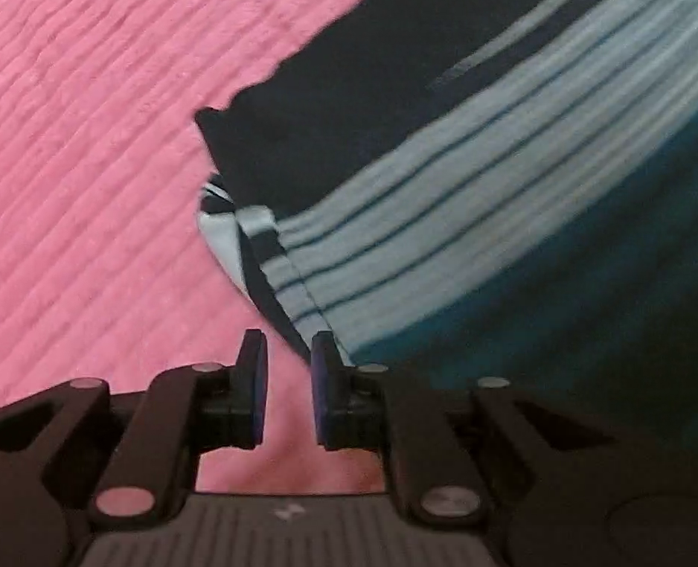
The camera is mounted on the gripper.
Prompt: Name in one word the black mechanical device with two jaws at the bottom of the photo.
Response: Gripper

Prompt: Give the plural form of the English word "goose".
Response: The plural of "goose" is "geese".

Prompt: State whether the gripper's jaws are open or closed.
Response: The gripper's jaws are open.

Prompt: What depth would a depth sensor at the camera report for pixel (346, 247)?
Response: 23.2 centimetres

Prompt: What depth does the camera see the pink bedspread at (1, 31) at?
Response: 30.3 centimetres

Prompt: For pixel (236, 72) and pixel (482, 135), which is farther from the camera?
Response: Pixel (236, 72)

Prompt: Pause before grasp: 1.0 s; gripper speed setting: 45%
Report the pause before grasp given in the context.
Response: The pause before grasp is 1.0 s.

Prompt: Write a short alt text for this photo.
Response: Robot gripper near striped fabric on pink ribbed cloth

